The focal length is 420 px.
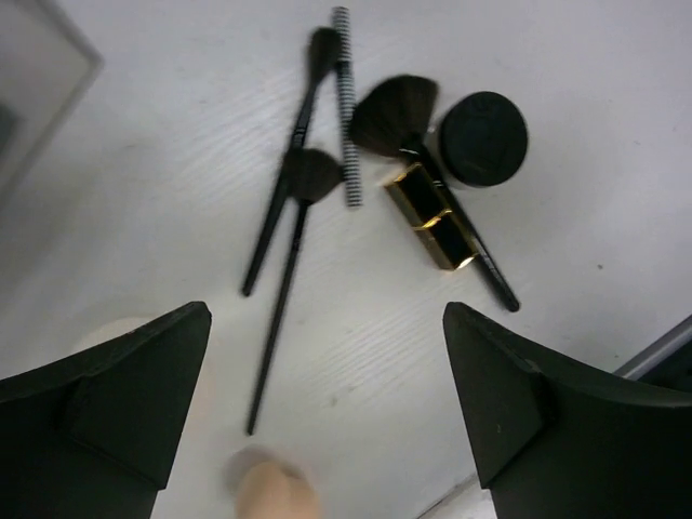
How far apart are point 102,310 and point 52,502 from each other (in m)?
0.214

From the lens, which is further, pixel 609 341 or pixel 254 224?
pixel 609 341

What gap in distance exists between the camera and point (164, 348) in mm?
111

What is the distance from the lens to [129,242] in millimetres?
260

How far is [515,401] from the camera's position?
9.1 centimetres

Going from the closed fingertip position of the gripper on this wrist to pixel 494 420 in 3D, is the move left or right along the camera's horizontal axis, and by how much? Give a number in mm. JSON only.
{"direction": "right", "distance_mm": 42}

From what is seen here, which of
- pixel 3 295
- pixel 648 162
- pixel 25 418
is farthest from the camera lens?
pixel 648 162

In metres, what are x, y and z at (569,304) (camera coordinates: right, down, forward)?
(0.173, 0.030, 0.330)

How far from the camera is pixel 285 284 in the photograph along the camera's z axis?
279 mm

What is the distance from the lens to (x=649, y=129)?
0.336 m

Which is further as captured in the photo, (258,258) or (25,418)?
(258,258)

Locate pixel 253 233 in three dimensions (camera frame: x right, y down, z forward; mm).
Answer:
(-62, -21, 276)

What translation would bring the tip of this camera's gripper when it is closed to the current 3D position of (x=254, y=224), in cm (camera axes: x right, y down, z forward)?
(-5.5, -4.3, 12.6)

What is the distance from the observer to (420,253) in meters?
0.301

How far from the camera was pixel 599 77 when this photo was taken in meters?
0.323

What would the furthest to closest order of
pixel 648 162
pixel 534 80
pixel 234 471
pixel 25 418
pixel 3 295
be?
pixel 648 162 → pixel 534 80 → pixel 234 471 → pixel 3 295 → pixel 25 418

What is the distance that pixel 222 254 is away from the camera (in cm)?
27.2

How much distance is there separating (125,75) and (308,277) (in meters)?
0.167

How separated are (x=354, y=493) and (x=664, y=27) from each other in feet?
1.416

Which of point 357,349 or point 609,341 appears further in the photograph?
point 609,341

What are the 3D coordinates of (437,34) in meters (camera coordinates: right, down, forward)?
(0.062, -0.162, 0.293)

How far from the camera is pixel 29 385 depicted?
75 millimetres

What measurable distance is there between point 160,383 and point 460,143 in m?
0.232

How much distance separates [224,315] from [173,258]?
4.8cm

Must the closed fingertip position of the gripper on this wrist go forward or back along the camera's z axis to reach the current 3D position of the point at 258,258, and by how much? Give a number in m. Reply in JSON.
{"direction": "forward", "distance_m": 0.124}

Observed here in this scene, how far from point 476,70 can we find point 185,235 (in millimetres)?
231

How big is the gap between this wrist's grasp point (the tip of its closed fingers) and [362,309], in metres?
0.147
